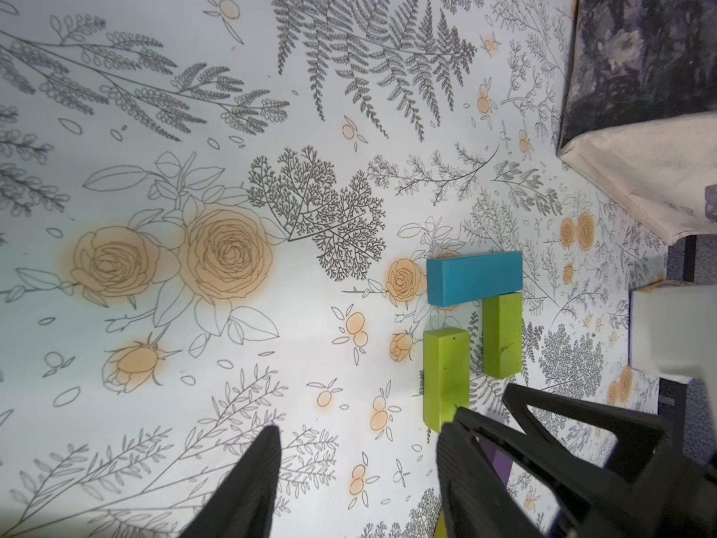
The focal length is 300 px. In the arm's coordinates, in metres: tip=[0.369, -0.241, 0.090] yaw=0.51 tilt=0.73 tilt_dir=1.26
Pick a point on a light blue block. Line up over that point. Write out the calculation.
Light blue block: at (464, 279)
Spot straight below the gripper: (278, 374)
Error right in the image ≈ 0.121 m
Error up in the image ≈ 0.042 m
Image right, in the arm's axes = (cos(yaw), sin(yaw)) = (cos(0.51), sin(0.51)) = (0.873, 0.488)
Image up, in the arm's axes = (-sin(yaw), cos(yaw)) = (-0.488, 0.873)
Move = error right · image right + error up · image up = 0.121 · (0.873, 0.488) + 0.042 · (-0.488, 0.873) = (0.085, 0.096) m
Goal = tip + move = (0.369, -0.241) + (0.085, 0.096) = (0.454, -0.145) m
Distance to move = √(0.085² + 0.096²) = 0.128 m
Lined up before the move (within 0.02 m)? 0.128 ≥ 0.02, so no
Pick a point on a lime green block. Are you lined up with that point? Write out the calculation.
Lime green block: at (447, 342)
Spot straight below the gripper: (278, 374)
Error right in the image ≈ 0.105 m
Error up in the image ≈ 0.004 m
Image right, in the arm's axes = (cos(yaw), sin(yaw)) = (cos(0.51), sin(0.51)) = (0.873, 0.488)
Image up, in the arm's axes = (-sin(yaw), cos(yaw)) = (-0.488, 0.873)
Move = error right · image right + error up · image up = 0.105 · (0.873, 0.488) + 0.004 · (-0.488, 0.873) = (0.090, 0.055) m
Goal = tip + move = (0.369, -0.241) + (0.090, 0.055) = (0.459, -0.186) m
Distance to move = √(0.090² + 0.055²) = 0.105 m
Lined up (within 0.02 m)? 0.105 ≥ 0.02, so no
